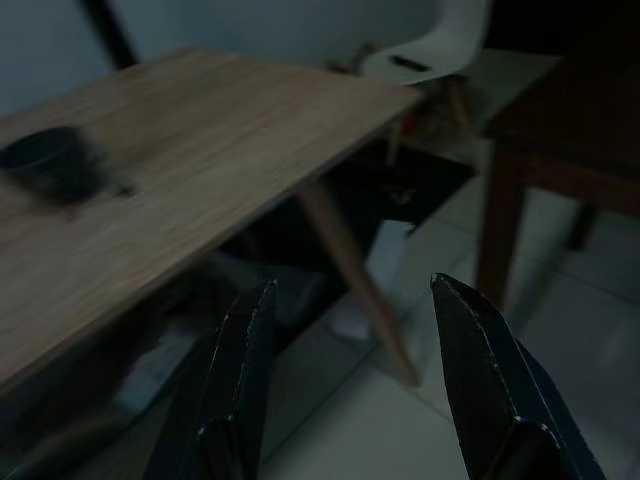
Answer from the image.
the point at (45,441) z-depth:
580 millimetres
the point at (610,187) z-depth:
399 millimetres
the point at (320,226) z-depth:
624 millimetres
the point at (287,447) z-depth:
875 millimetres
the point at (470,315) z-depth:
86 millimetres
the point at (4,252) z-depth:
417 millimetres
